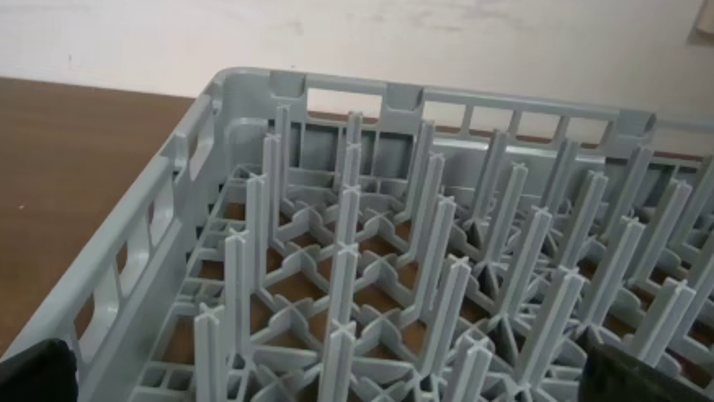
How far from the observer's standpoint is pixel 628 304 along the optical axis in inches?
14.07

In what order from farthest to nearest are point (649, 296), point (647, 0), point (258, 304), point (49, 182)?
point (647, 0) > point (49, 182) > point (649, 296) > point (258, 304)

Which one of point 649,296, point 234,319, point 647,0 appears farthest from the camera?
point 647,0

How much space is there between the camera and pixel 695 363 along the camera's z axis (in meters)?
0.333

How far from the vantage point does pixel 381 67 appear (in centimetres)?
60.2

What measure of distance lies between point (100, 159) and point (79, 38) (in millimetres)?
202

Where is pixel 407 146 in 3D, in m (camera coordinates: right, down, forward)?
(0.042, -0.047, 0.450)

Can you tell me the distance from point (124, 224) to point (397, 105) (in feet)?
0.825

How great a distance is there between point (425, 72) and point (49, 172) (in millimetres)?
401

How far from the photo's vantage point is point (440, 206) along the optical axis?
0.321 metres

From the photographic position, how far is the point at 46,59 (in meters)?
0.597

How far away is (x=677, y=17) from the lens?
57.4 cm

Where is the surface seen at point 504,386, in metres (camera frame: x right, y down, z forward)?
(0.079, 0.099, 0.295)

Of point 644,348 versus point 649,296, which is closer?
point 644,348

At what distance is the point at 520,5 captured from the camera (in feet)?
1.858

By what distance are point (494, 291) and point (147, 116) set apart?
0.403 metres

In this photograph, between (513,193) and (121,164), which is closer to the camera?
(513,193)

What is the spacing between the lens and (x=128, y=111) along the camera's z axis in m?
0.566

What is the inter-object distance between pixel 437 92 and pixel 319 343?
218 mm

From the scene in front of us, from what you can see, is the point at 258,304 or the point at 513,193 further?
the point at 513,193

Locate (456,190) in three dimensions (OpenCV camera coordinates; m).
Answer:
(0.083, -0.010, 0.455)

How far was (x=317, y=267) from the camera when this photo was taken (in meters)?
0.362

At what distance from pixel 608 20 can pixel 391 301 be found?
42.5 cm
